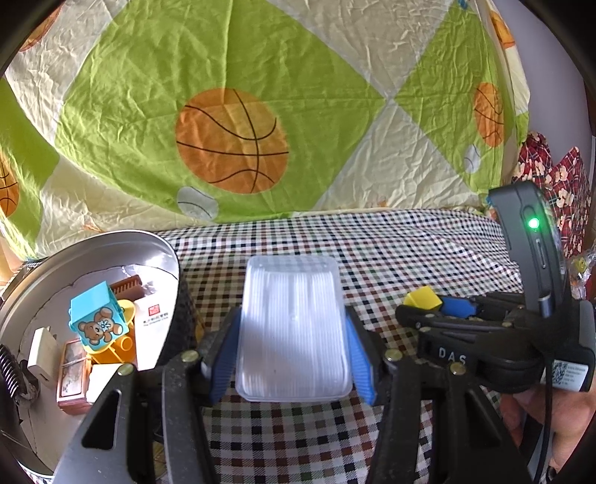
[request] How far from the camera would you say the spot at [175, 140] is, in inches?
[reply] Depth: 9.8 in.
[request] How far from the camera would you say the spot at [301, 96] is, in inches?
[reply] Depth: 10.0 in.
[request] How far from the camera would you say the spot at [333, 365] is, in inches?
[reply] Depth: 3.7 in.
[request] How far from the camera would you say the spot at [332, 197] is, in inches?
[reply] Depth: 14.6 in.
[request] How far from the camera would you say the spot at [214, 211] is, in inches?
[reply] Depth: 13.7 in.
